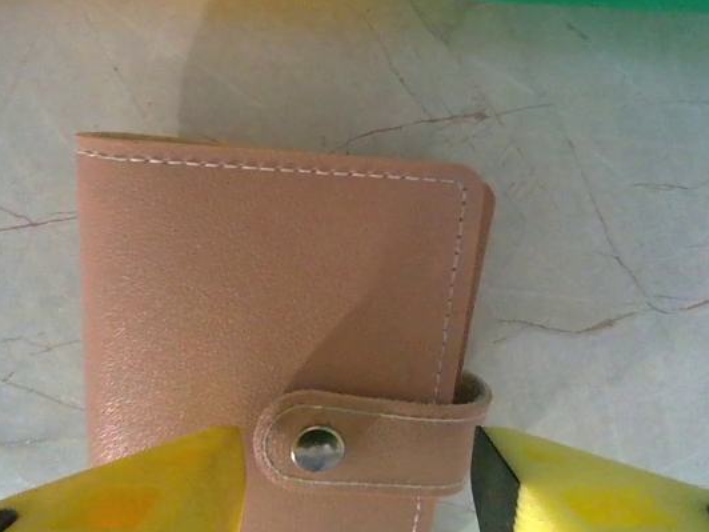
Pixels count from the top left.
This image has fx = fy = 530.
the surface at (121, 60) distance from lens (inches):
4.0
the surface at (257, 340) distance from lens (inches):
3.6
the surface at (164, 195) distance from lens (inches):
3.3
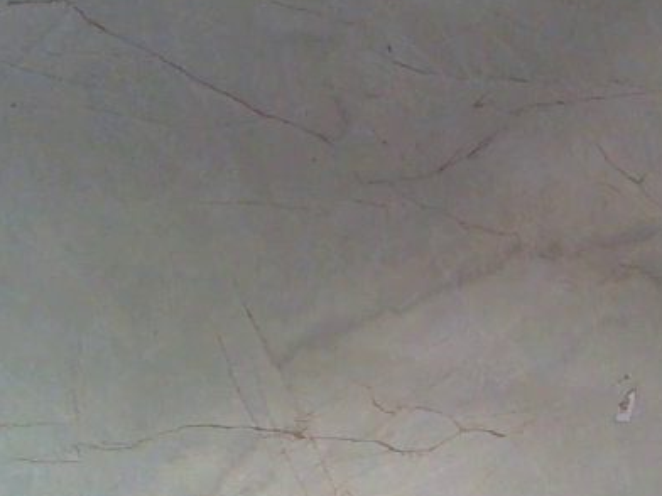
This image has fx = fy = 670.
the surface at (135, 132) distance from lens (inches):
5.7
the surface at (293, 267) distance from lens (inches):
5.9
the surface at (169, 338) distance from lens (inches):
5.7
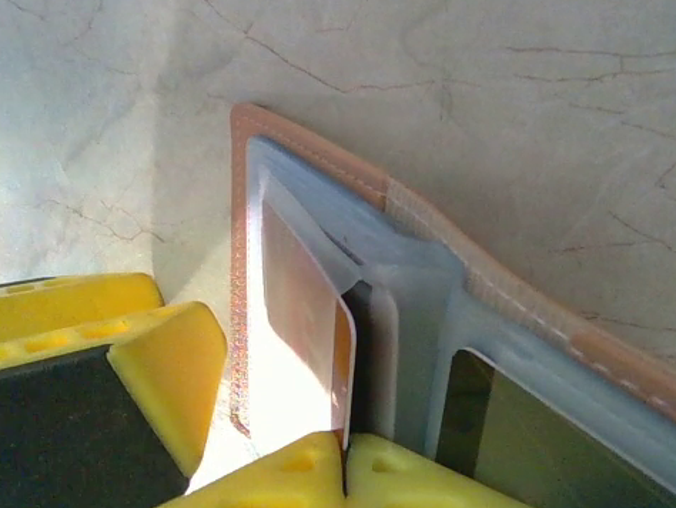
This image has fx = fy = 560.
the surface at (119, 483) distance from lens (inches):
4.5
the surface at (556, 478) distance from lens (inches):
2.6
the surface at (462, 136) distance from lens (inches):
4.0
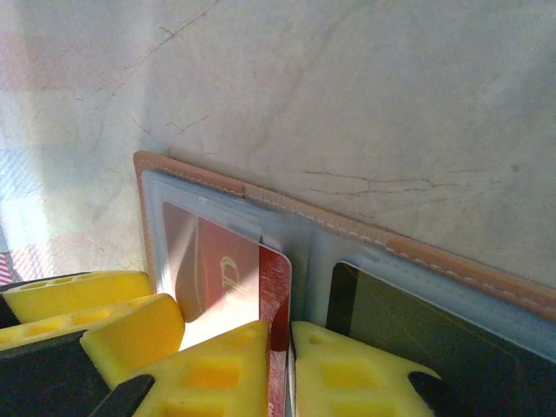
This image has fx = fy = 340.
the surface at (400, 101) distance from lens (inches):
2.5
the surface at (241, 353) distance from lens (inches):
2.8
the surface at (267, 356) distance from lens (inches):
3.1
